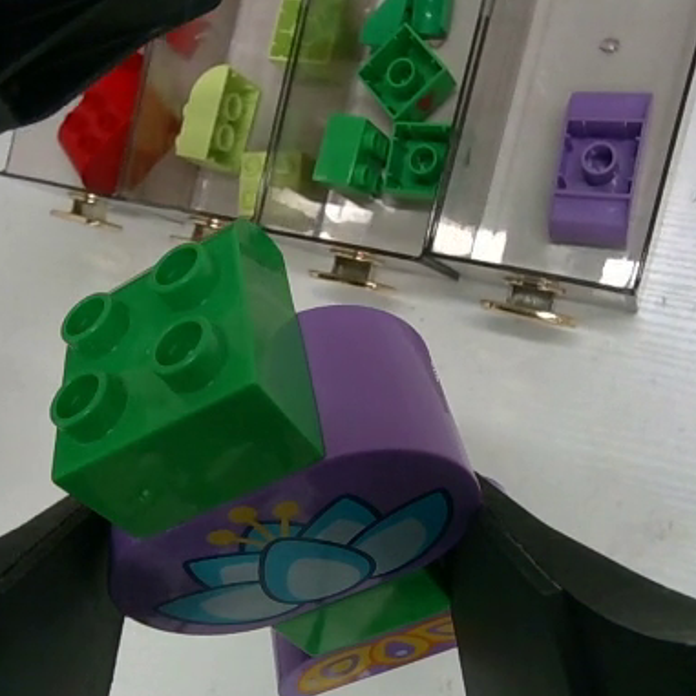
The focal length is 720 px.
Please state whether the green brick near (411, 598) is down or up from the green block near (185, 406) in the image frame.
down

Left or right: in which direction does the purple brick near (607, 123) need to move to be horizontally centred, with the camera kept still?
left

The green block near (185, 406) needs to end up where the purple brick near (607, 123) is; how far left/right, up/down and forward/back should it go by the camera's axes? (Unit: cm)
13.4 cm to the right, 10.9 cm up, 19.8 cm forward

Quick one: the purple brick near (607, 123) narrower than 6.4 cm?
yes

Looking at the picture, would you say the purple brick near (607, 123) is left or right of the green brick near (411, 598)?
right

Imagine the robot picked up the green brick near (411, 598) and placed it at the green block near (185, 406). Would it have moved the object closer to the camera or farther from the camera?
closer

